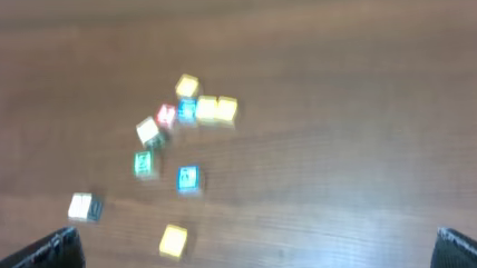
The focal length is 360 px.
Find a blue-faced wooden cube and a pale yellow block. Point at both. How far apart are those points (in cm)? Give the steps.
Blue-faced wooden cube: at (187, 176), depth ≈ 49.6 cm
Pale yellow block: at (173, 242), depth ≈ 45.5 cm
Offset in the image plane ≈ 7.9 cm
Depth offset = 49.6 − 45.5 = 4.1 cm
Straight-line distance = √(offset in the image plane² + depth offset²) = √(7.9² + 4.1²) = 8.9 cm
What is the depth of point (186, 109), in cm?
55.1
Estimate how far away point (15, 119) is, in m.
0.67
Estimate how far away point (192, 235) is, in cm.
48.6
